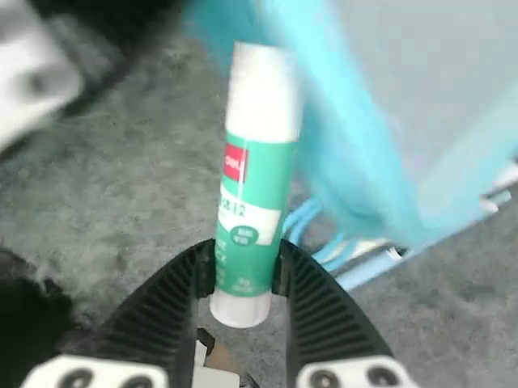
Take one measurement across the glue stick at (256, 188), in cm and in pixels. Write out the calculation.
Actual size ≈ 9.8 cm
Endpoints: (243, 327), (270, 46)
Apparent size = √((270 - 243)² + (327 - 46)²) = 282 px
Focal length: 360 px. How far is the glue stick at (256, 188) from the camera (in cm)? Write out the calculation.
Distance = focal length · actual size / apparent size = 360 · 9.8 / 282 = 12.5 cm
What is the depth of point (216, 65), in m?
0.196
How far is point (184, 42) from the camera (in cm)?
19.2
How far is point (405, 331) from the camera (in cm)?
25.3
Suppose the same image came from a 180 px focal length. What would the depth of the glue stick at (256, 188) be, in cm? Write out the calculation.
Distance = focal length · actual size / apparent size = 180 · 9.8 / 282 = 6.3 cm
